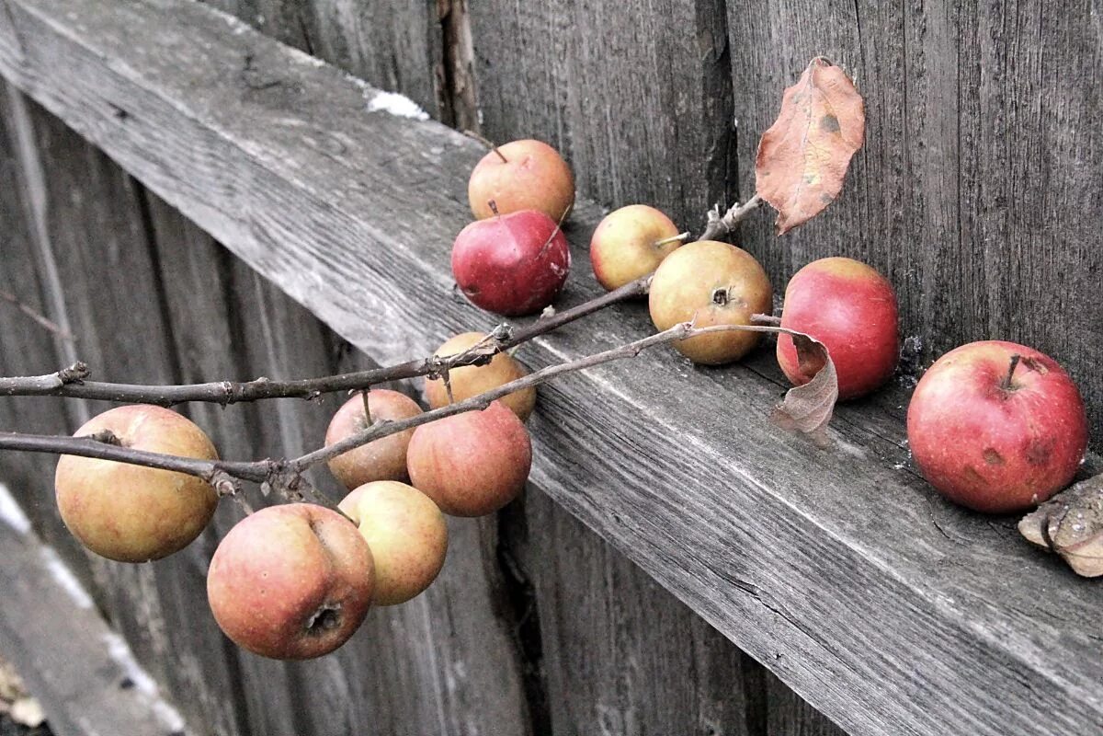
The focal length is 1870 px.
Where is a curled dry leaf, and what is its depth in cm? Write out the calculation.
Location: (810, 143)
Opposite edges: (778, 234), (836, 66)
Size in pixels = sqrt((836 - 778)^2 + (234 - 66)^2) = 178 px
Physical size ≈ 6.2 cm
Depth = focal length * physical size / size in pixels = 1870 * 6.2 / 178 = 65.1 cm
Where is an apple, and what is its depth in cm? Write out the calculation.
Location: (996, 426)
Opposite edges: (908, 406), (1086, 446)
Size in pixels = sqrt((1086 - 908)^2 + (446 - 406)^2) = 182 px
Physical size ≈ 5.8 cm
Depth = focal length * physical size / size in pixels = 1870 * 5.8 / 182 = 59.6 cm
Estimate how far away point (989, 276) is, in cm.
64.9
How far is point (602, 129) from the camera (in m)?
0.81
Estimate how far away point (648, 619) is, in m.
0.84
